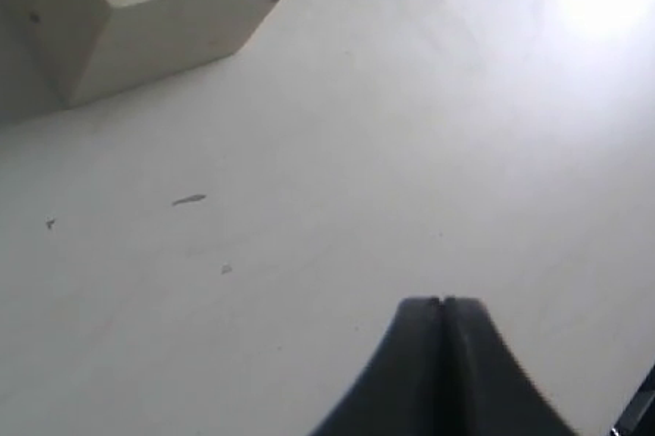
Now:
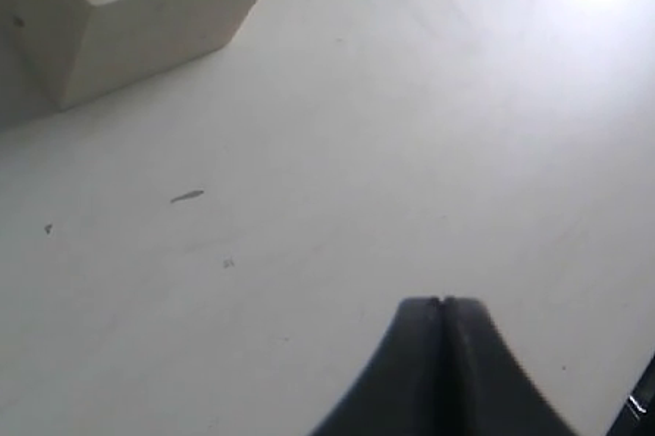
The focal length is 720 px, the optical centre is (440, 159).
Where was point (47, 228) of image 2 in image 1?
[49, 223]
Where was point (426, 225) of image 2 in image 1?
[423, 242]
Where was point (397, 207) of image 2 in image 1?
[395, 222]
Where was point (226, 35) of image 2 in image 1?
[238, 43]
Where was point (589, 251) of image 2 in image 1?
[582, 277]
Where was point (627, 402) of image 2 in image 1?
[610, 434]
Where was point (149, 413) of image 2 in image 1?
[137, 415]
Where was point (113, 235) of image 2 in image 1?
[113, 235]
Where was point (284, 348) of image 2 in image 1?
[275, 357]
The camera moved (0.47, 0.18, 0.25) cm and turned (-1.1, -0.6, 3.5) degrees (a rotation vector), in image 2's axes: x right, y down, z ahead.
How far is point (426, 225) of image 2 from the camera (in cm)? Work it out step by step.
In image 1: (423, 242)
Lens distortion: small
Corrected for the turn = (423, 242) rotated by (1.1, 0.6, -3.5) degrees = (435, 229)
Parallax in x = 435 - 426 = 9 px, too small to triangulate
Depth by eye ≈ 35.8 cm
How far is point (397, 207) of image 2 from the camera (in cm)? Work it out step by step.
In image 1: (395, 222)
Lens distortion: small
Corrected for the turn = (395, 222) rotated by (1.1, 0.6, -3.5) degrees = (406, 210)
Parallax in x = 406 - 397 = 9 px, too small to triangulate
Depth by eye ≈ 35.2 cm
